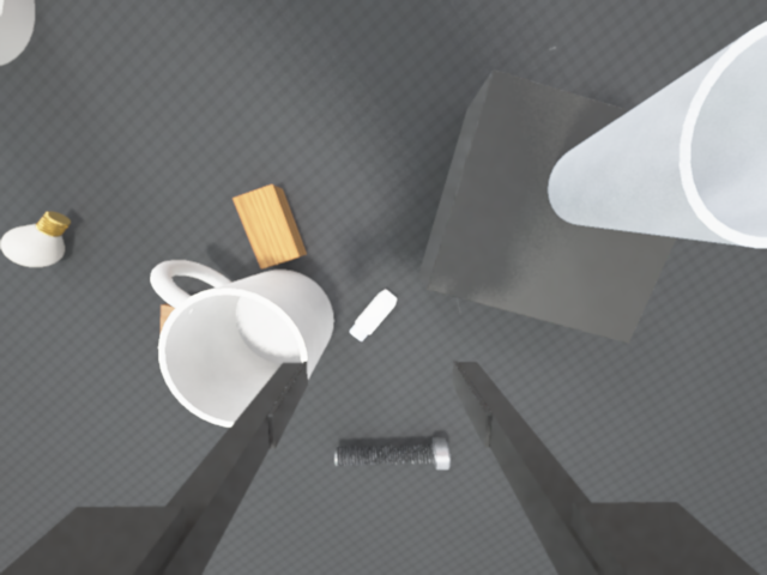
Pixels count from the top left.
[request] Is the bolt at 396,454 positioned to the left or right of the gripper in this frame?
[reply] From what I can see, right.
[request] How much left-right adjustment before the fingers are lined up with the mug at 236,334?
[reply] Close to 4.7 in to the left.
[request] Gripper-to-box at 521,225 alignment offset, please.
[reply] About 3.4 in to the right and 2.5 in up.
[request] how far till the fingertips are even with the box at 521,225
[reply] Estimated 2.6 in.
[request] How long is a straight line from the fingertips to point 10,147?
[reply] My estimate: 13.3 in.
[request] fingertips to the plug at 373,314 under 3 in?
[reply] no
